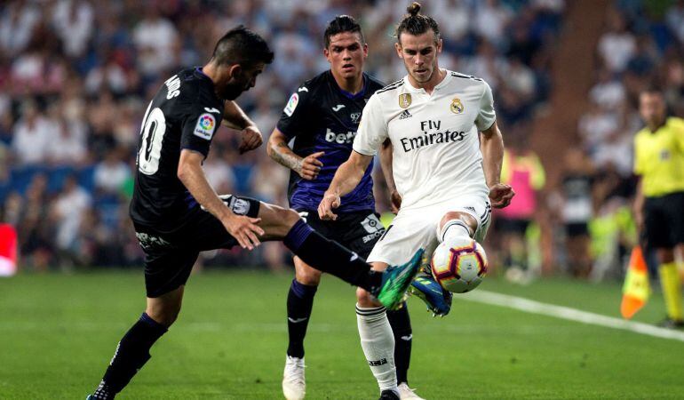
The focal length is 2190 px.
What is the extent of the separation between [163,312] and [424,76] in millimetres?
2284

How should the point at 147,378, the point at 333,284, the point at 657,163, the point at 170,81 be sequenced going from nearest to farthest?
1. the point at 170,81
2. the point at 147,378
3. the point at 657,163
4. the point at 333,284

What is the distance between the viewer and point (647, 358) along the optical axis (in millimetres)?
19203

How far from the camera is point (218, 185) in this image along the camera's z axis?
4122cm

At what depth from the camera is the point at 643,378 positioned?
16.9 metres

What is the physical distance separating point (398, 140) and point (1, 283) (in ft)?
69.9

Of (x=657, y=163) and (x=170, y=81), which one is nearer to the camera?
(x=170, y=81)

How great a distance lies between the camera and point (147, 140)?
12859 mm

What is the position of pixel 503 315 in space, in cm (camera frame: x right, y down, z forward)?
(198, 141, 2695)

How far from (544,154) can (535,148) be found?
1.67ft

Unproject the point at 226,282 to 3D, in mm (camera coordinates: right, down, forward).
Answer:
(-1941, 1376, 36719)

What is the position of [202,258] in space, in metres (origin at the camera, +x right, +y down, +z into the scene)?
(-2.65, 1.10, 41.53)

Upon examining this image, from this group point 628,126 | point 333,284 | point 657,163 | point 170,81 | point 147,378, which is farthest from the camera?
point 628,126

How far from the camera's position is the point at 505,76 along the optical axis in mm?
46812

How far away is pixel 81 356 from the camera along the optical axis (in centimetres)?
1909

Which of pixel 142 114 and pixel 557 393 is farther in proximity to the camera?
pixel 142 114

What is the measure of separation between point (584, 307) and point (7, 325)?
344 inches

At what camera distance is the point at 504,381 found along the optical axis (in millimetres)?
16531

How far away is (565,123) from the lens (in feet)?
160

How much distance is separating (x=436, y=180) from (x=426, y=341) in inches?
292

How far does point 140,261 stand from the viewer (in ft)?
136

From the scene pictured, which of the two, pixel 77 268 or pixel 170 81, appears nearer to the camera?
pixel 170 81

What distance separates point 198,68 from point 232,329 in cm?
1028
